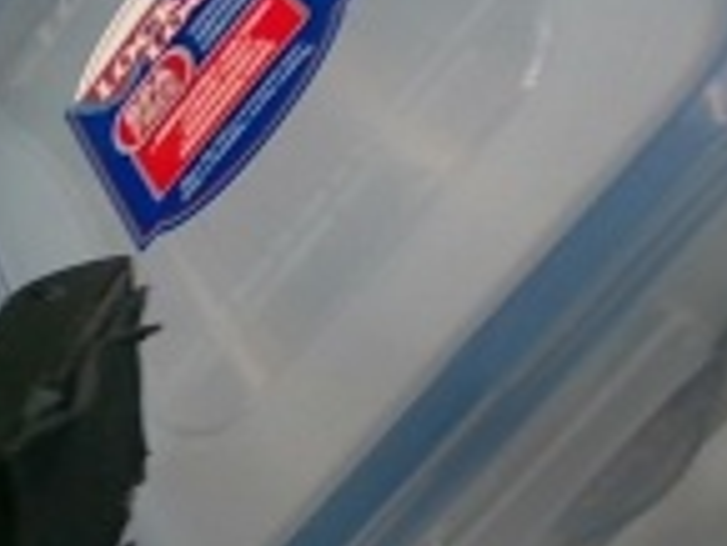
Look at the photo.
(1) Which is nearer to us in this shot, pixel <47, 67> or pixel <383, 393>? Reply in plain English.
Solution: When pixel <47, 67> and pixel <383, 393> are compared by distance to the camera, the closer is pixel <383, 393>.
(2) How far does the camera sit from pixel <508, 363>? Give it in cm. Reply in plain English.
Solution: From the lens, pixel <508, 363> is about 7.5 centimetres away.
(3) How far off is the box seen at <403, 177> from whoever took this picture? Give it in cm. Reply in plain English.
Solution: Along the camera's viewing axis, the box seen at <403, 177> is 8.6 centimetres out.
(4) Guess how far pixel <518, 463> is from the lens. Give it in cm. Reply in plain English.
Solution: The distance from the camera to pixel <518, 463> is 7.9 centimetres.
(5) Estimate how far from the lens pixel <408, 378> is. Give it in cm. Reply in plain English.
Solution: The estimated depth of pixel <408, 378> from the camera is 7.9 centimetres.
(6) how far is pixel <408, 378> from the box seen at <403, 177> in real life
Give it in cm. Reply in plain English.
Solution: As the crow flies, the box seen at <403, 177> to pixel <408, 378> is 1.7 centimetres.
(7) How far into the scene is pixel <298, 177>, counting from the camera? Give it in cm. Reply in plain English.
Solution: The camera depth at pixel <298, 177> is 9.3 centimetres.
